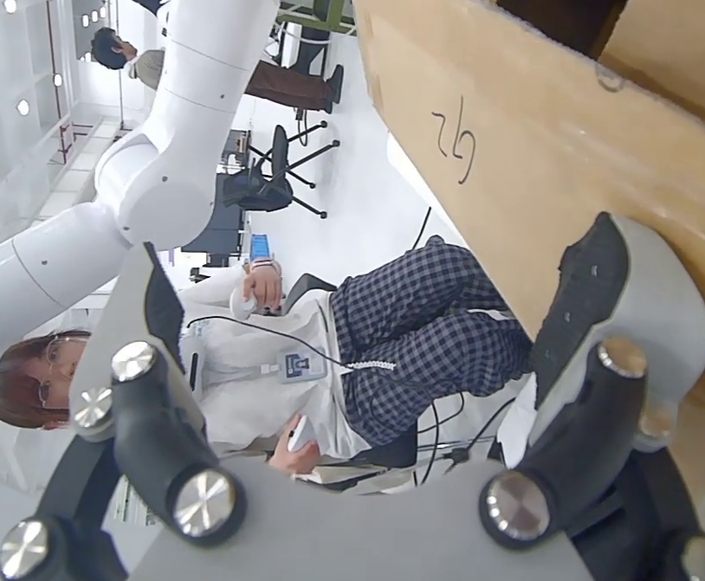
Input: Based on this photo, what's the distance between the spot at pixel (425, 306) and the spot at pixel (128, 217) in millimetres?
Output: Just about 612 mm.
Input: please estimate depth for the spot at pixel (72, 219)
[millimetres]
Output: The depth is 430 mm.
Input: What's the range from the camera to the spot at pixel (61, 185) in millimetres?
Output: Looks like 5535 mm.
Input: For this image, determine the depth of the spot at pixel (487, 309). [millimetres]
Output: Depth: 868 mm.
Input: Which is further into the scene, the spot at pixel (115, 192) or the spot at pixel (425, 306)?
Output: That would be the spot at pixel (425, 306).
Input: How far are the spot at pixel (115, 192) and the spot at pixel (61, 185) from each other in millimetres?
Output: 6448 mm or so.
